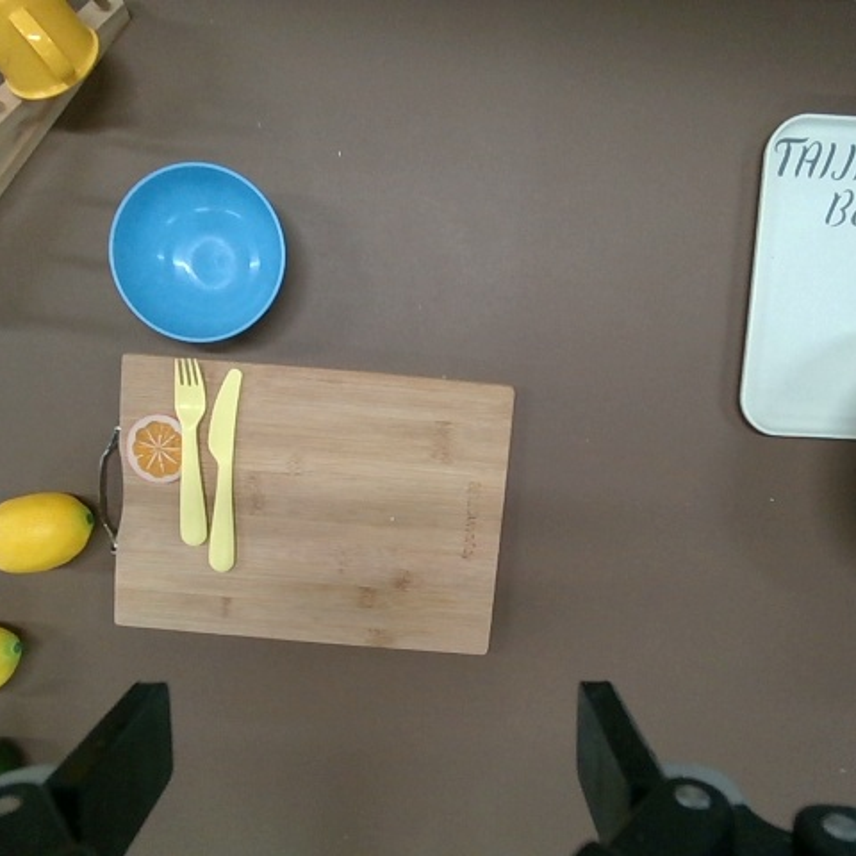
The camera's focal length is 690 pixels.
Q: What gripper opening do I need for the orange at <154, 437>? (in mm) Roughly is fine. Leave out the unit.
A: 45
